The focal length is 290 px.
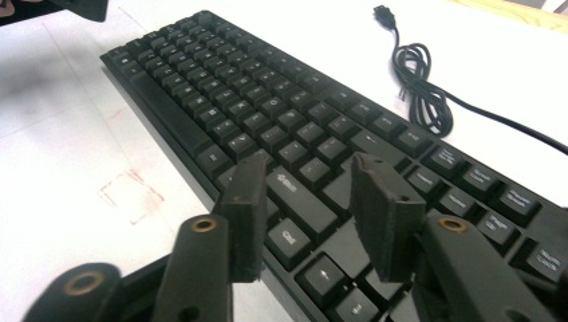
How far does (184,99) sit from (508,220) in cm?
21.5

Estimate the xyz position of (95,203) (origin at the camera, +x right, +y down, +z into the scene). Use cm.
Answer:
(-12.2, 2.8, 18.8)

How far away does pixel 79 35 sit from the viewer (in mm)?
350

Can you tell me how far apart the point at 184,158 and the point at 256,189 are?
0.404ft

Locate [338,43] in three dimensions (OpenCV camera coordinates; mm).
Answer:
(56, -119, 297)

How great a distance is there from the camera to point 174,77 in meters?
0.24

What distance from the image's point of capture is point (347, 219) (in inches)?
5.93

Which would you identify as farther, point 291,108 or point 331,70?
point 331,70

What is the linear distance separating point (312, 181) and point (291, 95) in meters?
0.08

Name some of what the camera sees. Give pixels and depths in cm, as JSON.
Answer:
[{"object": "faint red square", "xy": [130, 195], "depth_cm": 19.0}]

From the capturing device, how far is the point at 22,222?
182 millimetres

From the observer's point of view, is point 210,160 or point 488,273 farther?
point 210,160

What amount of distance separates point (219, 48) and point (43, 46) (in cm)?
23.6

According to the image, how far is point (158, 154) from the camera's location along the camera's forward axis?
21.3cm

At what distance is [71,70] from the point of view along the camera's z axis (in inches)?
11.74

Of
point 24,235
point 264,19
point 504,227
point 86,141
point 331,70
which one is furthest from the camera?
point 264,19

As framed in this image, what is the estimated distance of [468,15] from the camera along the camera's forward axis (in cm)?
32.2

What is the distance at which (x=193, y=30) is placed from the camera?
29.3 centimetres
